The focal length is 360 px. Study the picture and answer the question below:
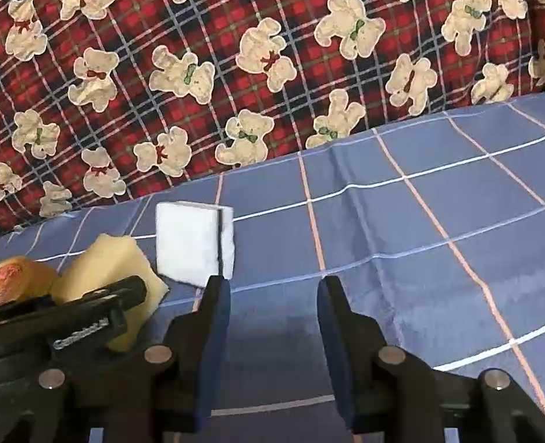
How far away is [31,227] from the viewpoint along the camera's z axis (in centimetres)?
43.7

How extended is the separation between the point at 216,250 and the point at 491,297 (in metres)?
0.176

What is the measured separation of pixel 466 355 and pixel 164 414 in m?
0.150

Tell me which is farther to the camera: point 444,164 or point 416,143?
point 416,143

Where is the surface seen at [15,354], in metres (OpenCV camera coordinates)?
(-0.095, 0.051, 0.101)

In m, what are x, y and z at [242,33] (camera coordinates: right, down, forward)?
(-0.031, -0.194, 0.334)

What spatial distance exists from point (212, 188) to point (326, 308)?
0.956 feet

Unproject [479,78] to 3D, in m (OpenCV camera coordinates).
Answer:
(0.255, -0.169, 0.359)

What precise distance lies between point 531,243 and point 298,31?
29.4 cm

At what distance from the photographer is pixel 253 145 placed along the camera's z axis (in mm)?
409

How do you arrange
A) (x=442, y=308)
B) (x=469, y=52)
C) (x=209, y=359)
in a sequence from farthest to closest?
(x=469, y=52), (x=442, y=308), (x=209, y=359)

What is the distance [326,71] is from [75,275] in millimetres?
312

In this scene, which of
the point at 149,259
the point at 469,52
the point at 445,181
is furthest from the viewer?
the point at 469,52

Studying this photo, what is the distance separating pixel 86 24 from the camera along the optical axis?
0.298m

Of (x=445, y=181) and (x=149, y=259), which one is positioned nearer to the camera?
(x=445, y=181)

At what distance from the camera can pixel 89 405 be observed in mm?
67

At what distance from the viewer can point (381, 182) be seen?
306 mm

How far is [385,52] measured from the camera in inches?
13.53

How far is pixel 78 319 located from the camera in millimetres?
135

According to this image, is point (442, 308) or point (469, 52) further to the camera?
point (469, 52)

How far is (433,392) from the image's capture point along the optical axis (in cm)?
6.6

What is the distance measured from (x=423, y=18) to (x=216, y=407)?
1.321 ft

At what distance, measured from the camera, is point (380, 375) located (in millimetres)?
76
